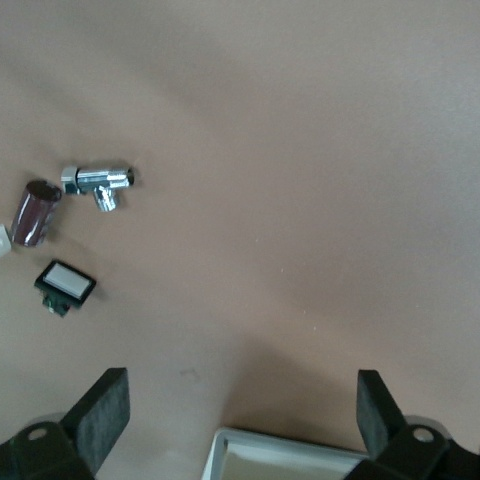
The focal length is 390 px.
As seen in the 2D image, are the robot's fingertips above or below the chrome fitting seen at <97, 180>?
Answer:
below
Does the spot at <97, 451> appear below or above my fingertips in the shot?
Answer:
below
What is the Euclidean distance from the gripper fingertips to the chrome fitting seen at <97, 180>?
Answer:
0.24 m
